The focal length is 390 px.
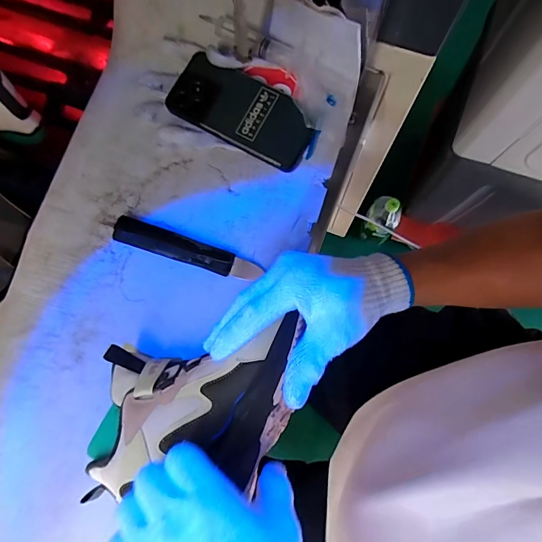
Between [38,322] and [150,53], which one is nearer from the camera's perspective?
[38,322]

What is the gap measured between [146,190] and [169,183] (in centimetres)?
2.8

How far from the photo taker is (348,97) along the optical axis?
1.432 ft

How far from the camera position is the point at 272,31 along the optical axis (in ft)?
1.397

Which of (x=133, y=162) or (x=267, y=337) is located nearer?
(x=267, y=337)

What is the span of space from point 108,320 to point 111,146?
198mm

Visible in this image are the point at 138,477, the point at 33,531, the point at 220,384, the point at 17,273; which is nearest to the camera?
the point at 138,477

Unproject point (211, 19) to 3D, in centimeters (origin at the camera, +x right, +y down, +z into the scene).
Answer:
(-6.7, -28.4, 44.2)

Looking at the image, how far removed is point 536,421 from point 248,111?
0.381m

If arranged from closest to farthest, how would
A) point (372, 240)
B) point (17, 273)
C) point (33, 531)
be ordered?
1. point (33, 531)
2. point (17, 273)
3. point (372, 240)

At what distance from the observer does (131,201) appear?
0.437 meters

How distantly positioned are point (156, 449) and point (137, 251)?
0.202 metres

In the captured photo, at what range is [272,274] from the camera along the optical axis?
13.12 inches

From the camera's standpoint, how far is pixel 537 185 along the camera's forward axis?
2.273 ft

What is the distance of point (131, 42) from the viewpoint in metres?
0.469

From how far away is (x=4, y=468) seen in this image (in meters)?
0.379

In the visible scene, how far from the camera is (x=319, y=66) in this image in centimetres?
42.2

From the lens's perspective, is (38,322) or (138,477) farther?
(38,322)

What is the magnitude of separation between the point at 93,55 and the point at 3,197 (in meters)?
0.452

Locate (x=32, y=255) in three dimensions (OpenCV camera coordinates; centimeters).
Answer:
(-25.9, -1.7, 42.4)

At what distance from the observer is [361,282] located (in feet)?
1.075

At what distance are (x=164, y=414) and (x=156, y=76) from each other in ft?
1.224

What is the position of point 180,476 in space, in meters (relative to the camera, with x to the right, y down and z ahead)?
(-0.060, 0.136, 0.259)
